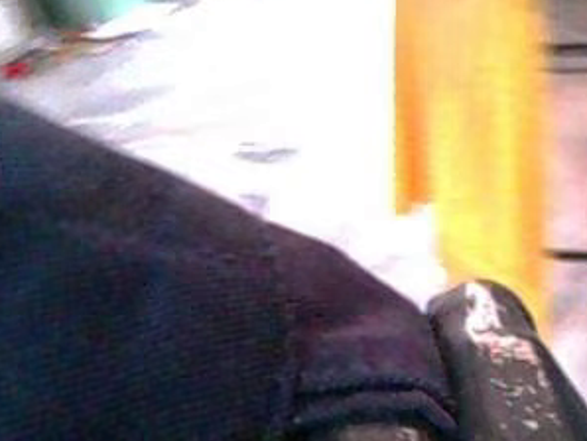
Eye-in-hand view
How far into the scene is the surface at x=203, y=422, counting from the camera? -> Roughly 6.5 centimetres.
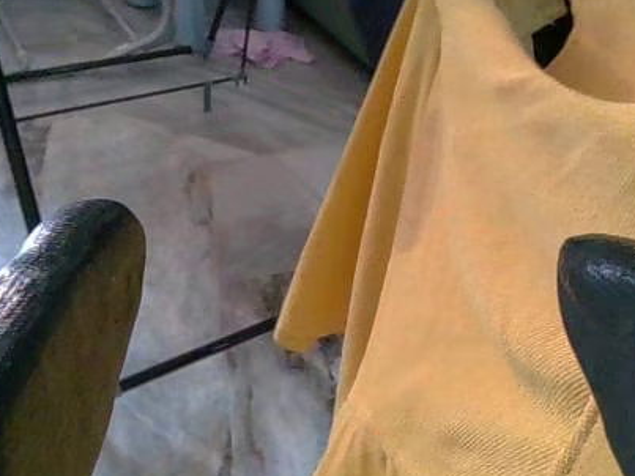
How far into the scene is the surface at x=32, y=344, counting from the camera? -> Roughly 6.4 centimetres.
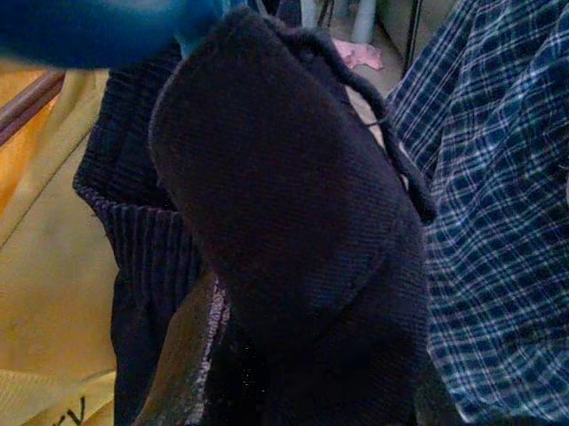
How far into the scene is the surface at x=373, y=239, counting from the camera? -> Roughly 5.6 centimetres.
